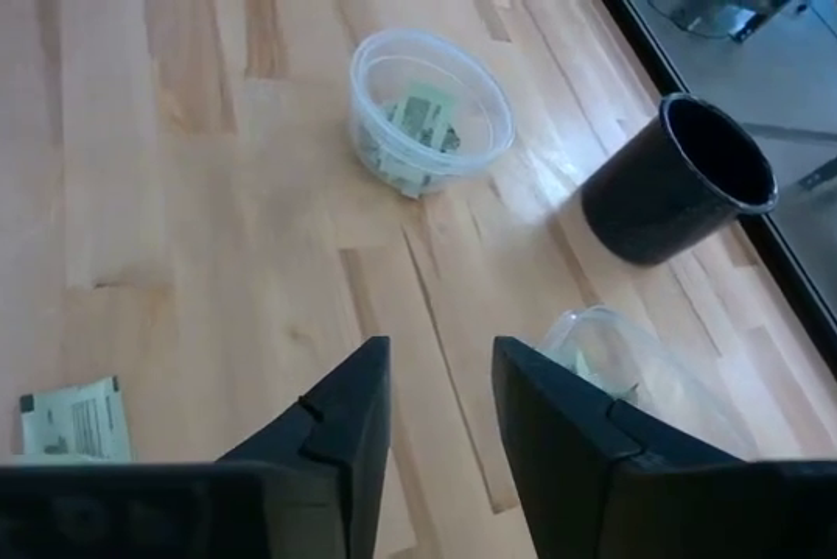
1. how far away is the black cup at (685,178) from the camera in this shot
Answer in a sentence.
Relative to the camera, the black cup at (685,178) sits at a depth of 12.4 in.
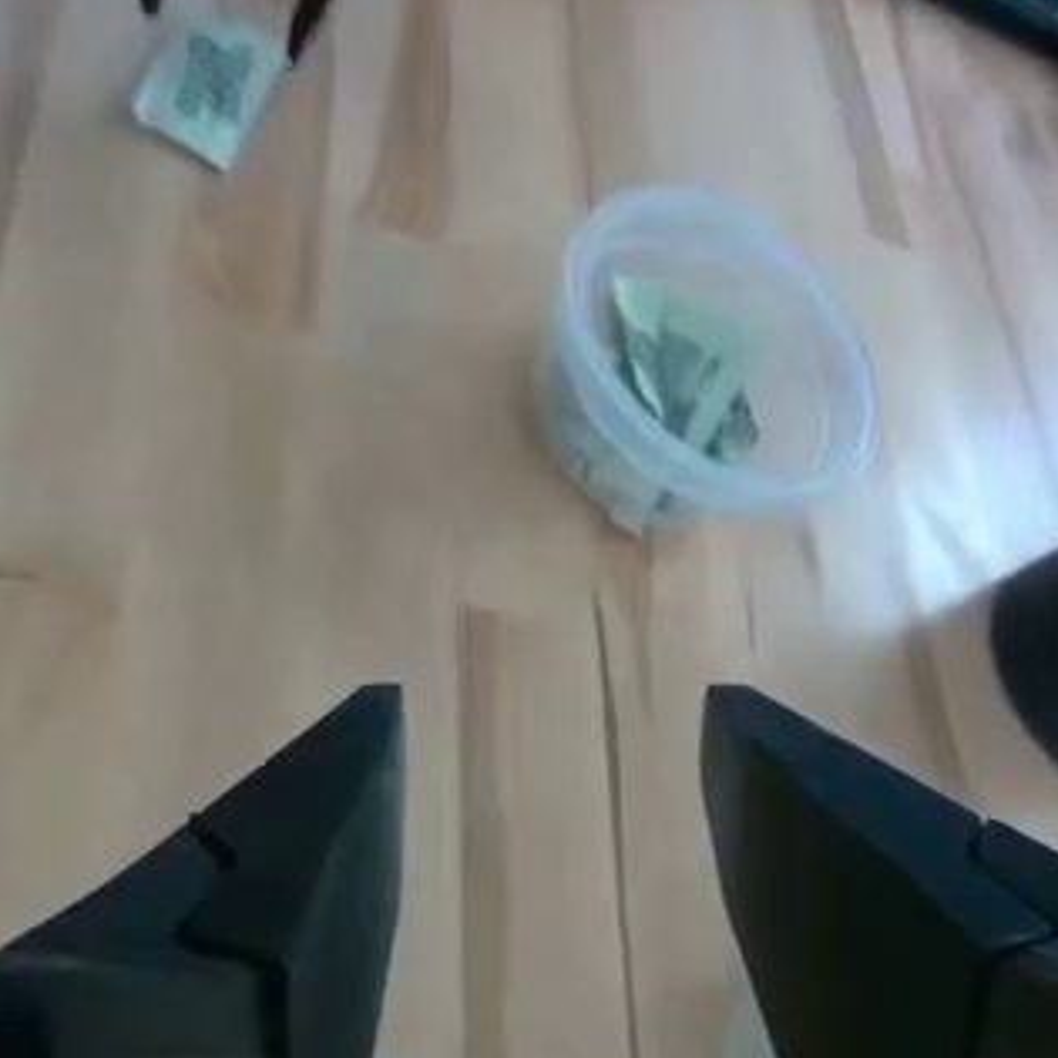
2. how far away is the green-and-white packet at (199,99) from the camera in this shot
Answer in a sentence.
Relative to the camera, the green-and-white packet at (199,99) sits at a depth of 13.3 in.
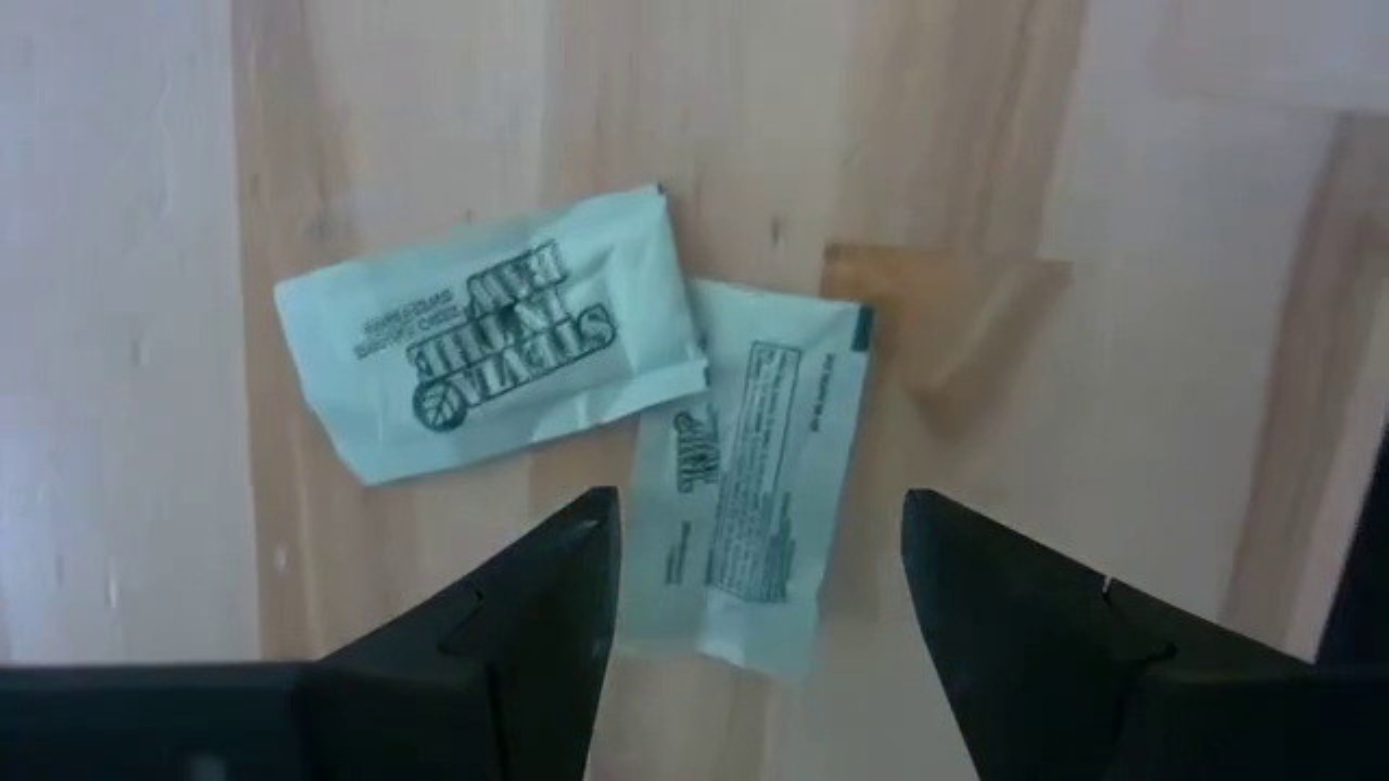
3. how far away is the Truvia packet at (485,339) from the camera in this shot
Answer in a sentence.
Relative to the camera, the Truvia packet at (485,339) sits at a depth of 4.2 in.
